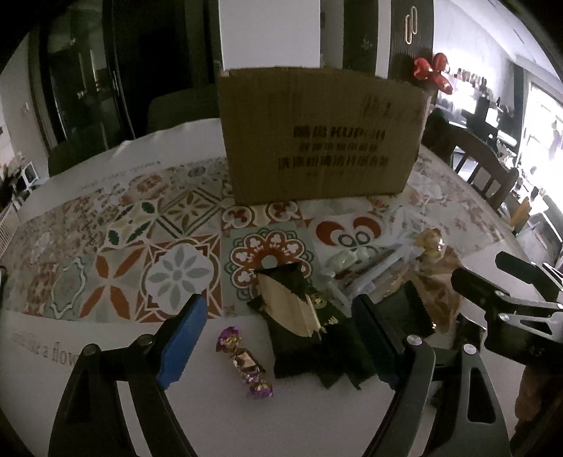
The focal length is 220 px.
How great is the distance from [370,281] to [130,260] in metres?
0.246

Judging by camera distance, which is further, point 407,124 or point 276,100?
point 407,124

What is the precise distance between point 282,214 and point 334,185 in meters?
0.071

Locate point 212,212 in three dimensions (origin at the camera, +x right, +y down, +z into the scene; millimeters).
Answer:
(-80, -31, 250)

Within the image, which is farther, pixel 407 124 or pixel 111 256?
pixel 111 256

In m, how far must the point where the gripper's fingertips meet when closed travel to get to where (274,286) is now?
0.029

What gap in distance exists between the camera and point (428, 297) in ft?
0.482

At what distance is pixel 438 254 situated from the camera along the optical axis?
17.9 centimetres

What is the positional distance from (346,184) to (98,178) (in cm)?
52.6

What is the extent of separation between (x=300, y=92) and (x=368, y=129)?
82 millimetres

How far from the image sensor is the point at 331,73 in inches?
5.73

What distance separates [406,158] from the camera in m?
0.219

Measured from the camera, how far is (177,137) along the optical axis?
1.498 ft

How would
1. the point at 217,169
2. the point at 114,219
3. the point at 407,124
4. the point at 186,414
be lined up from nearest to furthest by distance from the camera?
the point at 186,414, the point at 407,124, the point at 114,219, the point at 217,169

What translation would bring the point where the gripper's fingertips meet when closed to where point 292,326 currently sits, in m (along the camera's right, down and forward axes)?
(0.009, 0.024, 0.006)

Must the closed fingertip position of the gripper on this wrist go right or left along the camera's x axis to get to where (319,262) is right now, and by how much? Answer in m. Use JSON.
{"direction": "right", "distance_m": 0.038}

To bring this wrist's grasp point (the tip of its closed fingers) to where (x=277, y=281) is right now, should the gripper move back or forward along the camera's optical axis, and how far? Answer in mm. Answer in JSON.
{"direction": "forward", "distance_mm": 32}

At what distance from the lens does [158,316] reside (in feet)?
0.526

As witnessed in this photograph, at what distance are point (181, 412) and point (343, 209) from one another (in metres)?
0.260

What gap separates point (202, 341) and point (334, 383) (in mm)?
104

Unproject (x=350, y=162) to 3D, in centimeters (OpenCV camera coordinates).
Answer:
(8.0, -8.5, 22.1)

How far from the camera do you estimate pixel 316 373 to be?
130 millimetres

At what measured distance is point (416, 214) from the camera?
240 mm

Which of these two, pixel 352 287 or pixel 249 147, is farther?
pixel 249 147

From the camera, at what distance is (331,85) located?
154 millimetres

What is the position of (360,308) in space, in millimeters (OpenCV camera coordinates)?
(40, 34, 98)

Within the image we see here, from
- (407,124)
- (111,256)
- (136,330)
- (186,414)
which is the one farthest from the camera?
(111,256)
